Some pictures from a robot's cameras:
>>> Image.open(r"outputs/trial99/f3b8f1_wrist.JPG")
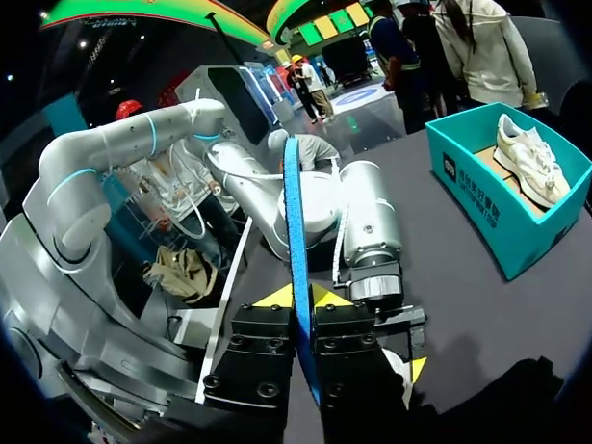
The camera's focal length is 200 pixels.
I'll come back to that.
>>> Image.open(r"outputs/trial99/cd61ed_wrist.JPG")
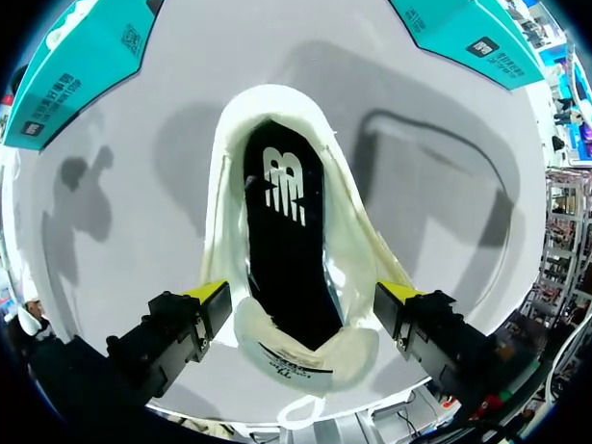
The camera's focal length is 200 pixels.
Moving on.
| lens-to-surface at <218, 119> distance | 17.8 cm |
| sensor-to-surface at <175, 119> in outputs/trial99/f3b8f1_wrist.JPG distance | 35.6 cm |
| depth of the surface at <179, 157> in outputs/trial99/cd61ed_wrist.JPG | 18.0 cm |
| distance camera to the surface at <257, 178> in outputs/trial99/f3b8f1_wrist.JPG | 41.7 cm |
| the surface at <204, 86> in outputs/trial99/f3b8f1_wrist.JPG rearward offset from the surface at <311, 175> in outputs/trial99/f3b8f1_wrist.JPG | 355.1 cm |
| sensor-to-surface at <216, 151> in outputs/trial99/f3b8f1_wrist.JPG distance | 45.4 cm |
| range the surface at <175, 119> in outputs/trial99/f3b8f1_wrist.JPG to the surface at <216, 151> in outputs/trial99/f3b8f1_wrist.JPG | 13.7 cm |
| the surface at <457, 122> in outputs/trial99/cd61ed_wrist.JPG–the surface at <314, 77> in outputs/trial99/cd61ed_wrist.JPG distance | 21.5 cm |
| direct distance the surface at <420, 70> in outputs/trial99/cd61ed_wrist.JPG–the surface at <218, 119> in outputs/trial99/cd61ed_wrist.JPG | 27.3 cm |
